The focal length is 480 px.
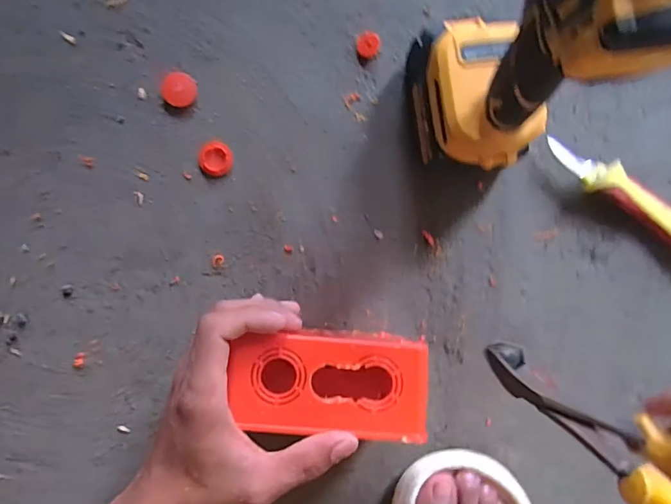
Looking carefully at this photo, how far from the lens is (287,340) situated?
0.29 m

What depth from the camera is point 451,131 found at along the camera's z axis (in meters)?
0.33

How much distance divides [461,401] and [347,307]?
12.5 centimetres

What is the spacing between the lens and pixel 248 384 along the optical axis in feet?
0.93

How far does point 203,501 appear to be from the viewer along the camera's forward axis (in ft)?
0.86

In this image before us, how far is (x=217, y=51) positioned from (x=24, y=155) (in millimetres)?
177

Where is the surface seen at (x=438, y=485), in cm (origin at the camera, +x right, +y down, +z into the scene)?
(7.9, 17.9, 37.1)

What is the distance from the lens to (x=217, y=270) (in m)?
0.40

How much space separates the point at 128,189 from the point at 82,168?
0.132ft

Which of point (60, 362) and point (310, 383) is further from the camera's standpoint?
point (60, 362)

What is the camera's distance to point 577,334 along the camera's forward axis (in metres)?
0.41

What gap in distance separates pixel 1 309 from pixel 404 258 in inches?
13.10

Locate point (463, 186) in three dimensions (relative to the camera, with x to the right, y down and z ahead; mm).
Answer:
(109, -56, 412)

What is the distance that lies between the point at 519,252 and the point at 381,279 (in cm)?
12.0

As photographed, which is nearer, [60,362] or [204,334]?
[204,334]

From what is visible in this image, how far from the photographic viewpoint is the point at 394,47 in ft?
1.35

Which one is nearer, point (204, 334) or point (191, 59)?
point (204, 334)

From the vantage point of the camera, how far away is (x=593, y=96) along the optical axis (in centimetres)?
42.1

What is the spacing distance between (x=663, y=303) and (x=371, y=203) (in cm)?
26.6

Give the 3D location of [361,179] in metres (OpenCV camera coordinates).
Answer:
(0.022, -0.061, 0.405)

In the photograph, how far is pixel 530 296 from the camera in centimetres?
41.2
